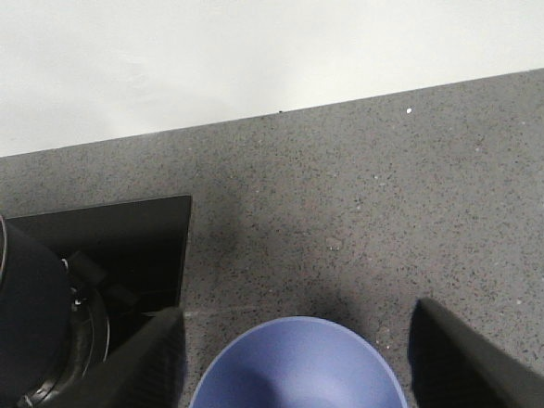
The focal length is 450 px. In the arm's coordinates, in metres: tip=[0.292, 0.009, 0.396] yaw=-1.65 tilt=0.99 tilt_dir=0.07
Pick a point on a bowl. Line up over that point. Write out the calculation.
Bowl: pixel (297, 384)
Spot straight below the gripper: below the picture
Offset right in the picture ≈ -0.061 m
Offset up in the picture ≈ 0.055 m
Picture right, in the arm's axes = (cos(yaw), sin(yaw)) = (cos(-1.65), sin(-1.65)) = (-0.079, -0.997)
Picture up, in the arm's axes = (-sin(yaw), cos(yaw)) = (0.997, -0.079)
Move = offset right × picture right + offset up × picture up = -0.061 × (-0.079, -0.997) + 0.055 × (0.997, -0.079) = (0.060, 0.056) m
Goal = tip + move = (0.292, 0.009) + (0.060, 0.056) = (0.352, 0.065) m
Length of the move = √(0.060² + 0.056²) = 0.082 m
Lined up to begin with (within 0.02 m)? 0.082 ≥ 0.02, so no
